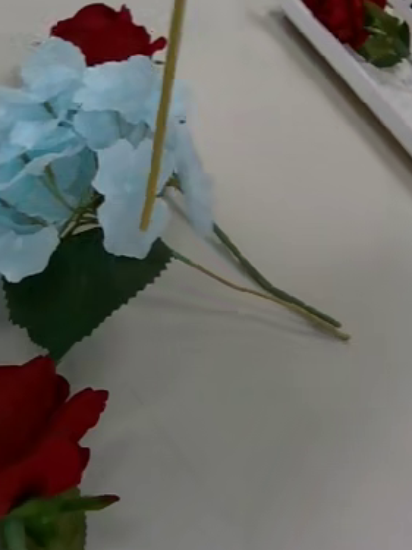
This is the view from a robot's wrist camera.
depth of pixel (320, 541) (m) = 0.36
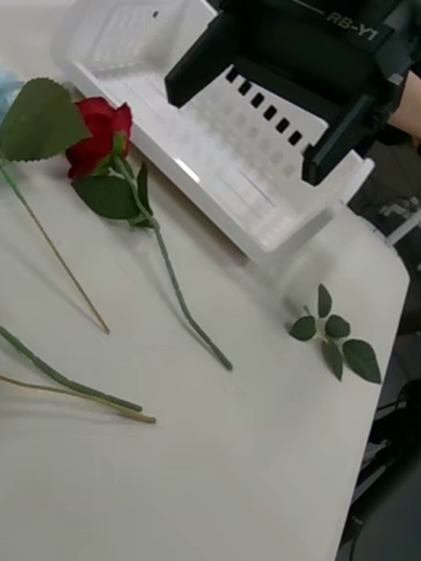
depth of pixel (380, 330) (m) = 0.88
